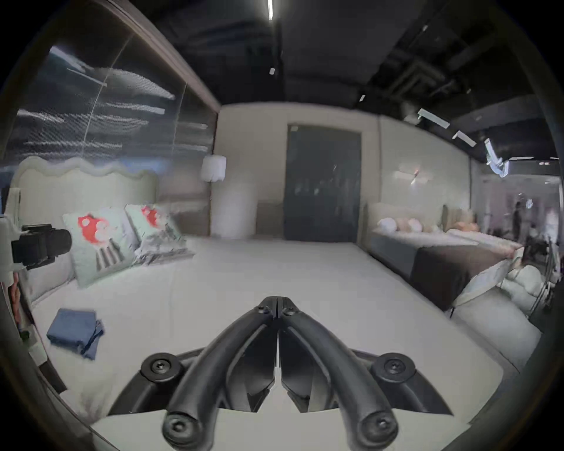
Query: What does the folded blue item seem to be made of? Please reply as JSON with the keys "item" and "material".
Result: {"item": "folded blue item", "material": "fabric"}
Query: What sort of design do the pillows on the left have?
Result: They have a red and white picture with dark stripes below it on a pale background.
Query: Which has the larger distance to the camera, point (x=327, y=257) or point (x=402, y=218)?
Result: point (x=402, y=218)
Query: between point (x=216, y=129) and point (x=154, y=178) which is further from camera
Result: point (x=216, y=129)
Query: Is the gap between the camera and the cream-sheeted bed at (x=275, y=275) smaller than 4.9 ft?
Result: yes
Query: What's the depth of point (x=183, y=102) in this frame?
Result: 5.2 ft
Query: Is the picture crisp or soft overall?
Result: Soft and somewhat blurry
